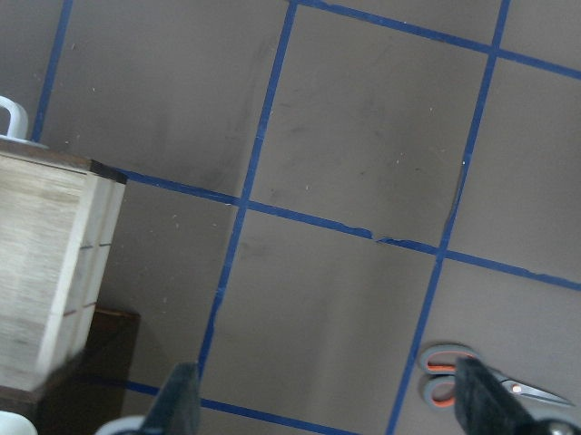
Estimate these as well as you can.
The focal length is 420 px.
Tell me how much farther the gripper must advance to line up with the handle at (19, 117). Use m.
approximately 0.180 m
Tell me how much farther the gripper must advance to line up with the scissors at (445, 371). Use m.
approximately 0.325 m
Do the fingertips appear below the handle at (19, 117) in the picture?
yes
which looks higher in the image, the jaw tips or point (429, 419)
the jaw tips
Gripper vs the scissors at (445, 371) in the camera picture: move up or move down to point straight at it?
down
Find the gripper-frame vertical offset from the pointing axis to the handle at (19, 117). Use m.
up by 0.119 m
